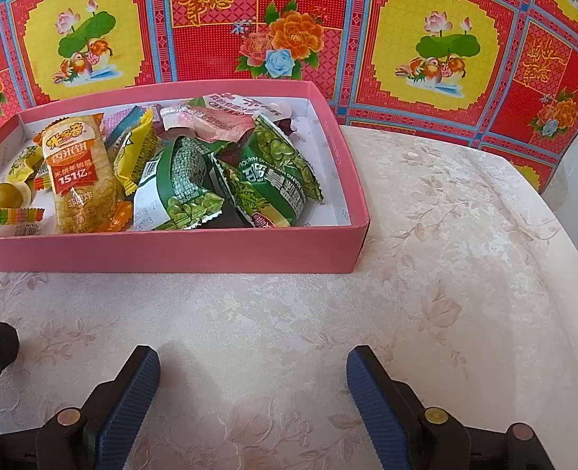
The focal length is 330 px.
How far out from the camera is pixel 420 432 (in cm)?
6.6

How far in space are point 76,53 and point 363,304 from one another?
11.30 inches

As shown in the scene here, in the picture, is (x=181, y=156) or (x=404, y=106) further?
(x=404, y=106)

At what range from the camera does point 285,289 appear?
0.472 ft

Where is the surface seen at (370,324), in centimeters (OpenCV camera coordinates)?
(3.6, 3.8, 13.5)

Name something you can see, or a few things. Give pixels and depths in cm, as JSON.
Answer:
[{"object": "long yellow rice cracker pack", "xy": [81, 181], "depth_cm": 14.7}, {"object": "shallow pink box", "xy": [127, 256], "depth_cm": 12.8}, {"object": "table", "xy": [464, 333], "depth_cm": 13.3}]

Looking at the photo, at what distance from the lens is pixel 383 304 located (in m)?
0.143

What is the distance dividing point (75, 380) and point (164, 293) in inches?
2.23

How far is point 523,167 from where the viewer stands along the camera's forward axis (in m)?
0.300

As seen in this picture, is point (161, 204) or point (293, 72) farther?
point (293, 72)

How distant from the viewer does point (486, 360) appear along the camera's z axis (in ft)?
0.406

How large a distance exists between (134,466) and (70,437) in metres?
0.045

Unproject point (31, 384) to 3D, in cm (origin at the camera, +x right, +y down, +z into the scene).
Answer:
(-10.9, 6.2, 9.5)

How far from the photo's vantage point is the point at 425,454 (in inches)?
2.38

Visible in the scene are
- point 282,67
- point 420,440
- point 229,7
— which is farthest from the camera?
point 282,67

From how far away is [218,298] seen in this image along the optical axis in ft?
0.449

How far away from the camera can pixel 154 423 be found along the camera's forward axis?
0.096 m

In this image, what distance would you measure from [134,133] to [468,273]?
0.192 metres
